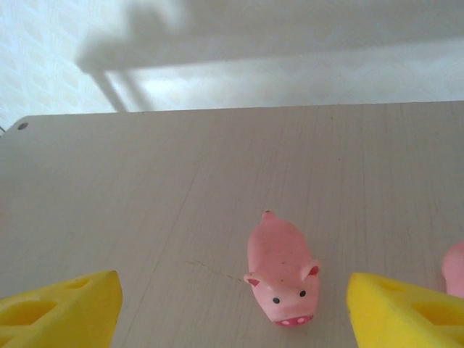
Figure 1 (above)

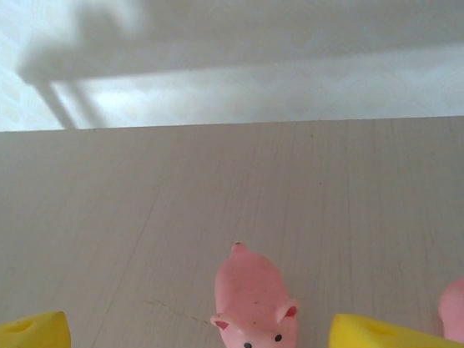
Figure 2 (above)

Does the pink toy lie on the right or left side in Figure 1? right
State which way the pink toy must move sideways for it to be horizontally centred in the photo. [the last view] left
